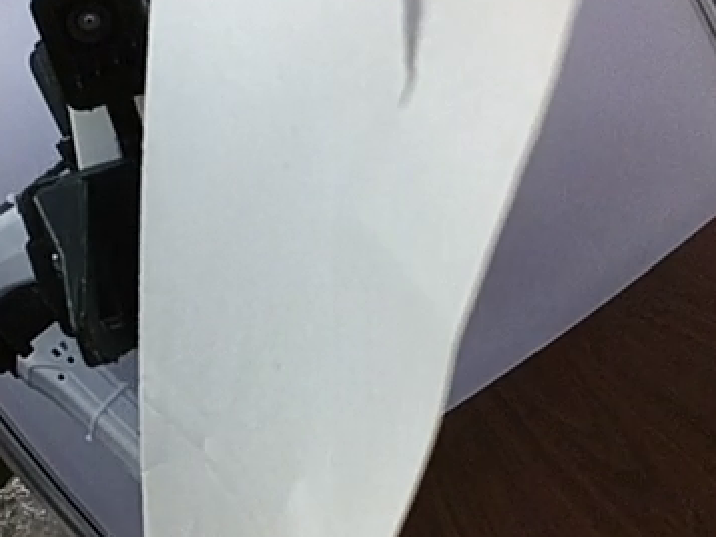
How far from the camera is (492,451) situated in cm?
63.0

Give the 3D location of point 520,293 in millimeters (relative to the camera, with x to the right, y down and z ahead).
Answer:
(190, 29, 781)

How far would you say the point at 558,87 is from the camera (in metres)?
0.738

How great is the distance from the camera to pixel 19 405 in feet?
2.392

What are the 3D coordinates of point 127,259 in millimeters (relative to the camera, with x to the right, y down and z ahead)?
(-84, -3, 239)

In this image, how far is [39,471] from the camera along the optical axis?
74.3 cm

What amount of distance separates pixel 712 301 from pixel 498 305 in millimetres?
252

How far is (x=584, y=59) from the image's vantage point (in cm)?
73.6

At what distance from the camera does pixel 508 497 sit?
1.830 feet

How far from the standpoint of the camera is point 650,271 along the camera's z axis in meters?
0.736

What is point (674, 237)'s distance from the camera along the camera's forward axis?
0.782 m

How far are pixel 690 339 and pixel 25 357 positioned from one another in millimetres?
598

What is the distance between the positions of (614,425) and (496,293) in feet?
0.827

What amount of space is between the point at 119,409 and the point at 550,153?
0.533 metres

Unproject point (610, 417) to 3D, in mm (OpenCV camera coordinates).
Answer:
(226, 132, 569)

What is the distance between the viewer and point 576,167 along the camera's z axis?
0.760 metres
